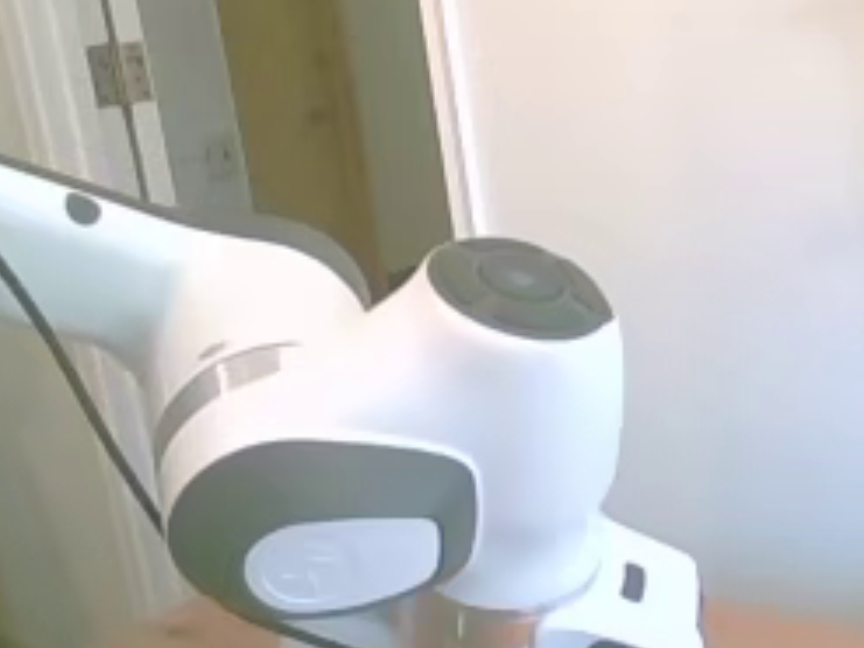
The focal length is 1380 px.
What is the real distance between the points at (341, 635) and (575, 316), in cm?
20.3
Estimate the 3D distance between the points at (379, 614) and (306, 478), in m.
0.150
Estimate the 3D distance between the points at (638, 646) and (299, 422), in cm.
17.7
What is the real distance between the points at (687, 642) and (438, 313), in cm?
18.7
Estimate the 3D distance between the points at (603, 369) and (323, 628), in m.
0.193
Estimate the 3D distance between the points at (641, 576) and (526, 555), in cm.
7.7
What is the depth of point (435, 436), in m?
0.484
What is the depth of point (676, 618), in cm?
57.6
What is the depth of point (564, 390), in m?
0.487
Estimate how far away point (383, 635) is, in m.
0.597
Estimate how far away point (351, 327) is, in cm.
49.1
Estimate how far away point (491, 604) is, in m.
0.539
